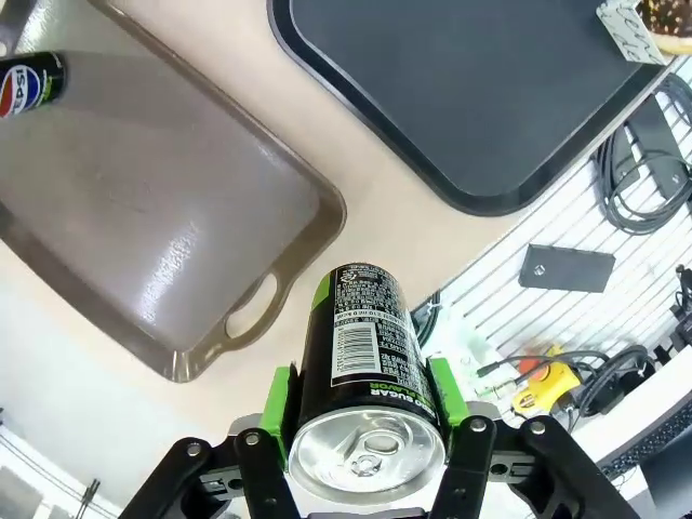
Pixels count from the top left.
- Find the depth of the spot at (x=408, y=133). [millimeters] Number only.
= 284
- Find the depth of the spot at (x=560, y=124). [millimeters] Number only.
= 272
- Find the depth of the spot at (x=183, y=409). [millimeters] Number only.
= 458
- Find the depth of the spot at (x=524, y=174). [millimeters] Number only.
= 295
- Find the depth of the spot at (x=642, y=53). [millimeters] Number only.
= 208
